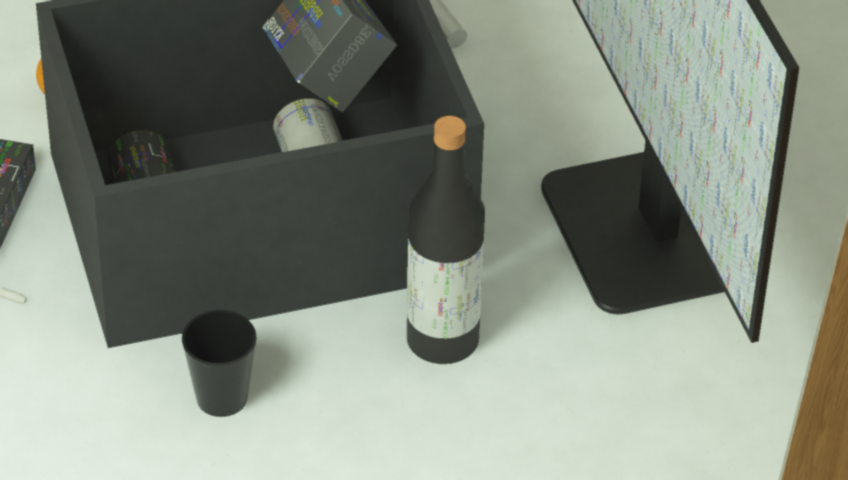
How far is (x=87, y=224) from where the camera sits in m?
2.969

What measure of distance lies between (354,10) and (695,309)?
476 mm

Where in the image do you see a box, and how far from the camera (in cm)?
(330,45), 299.0 cm

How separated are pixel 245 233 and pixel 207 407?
0.590 feet

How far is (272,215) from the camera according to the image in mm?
2943

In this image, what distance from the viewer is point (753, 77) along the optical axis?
2.693 m

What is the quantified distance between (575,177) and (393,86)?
0.236 meters

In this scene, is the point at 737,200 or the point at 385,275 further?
the point at 385,275

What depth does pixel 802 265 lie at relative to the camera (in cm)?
311.3

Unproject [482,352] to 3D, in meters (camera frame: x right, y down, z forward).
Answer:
(0.061, 0.116, 3.017)

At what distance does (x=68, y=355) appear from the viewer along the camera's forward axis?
9.854ft

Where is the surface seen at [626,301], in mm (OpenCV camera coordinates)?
(212, 65, 3058)

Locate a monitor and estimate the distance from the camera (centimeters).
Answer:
(692,158), 291.2 centimeters

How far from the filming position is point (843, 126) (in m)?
3.266

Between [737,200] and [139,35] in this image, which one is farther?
[139,35]

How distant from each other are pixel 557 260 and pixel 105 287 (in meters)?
0.494

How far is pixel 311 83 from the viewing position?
3.003 m

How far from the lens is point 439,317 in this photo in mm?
2954
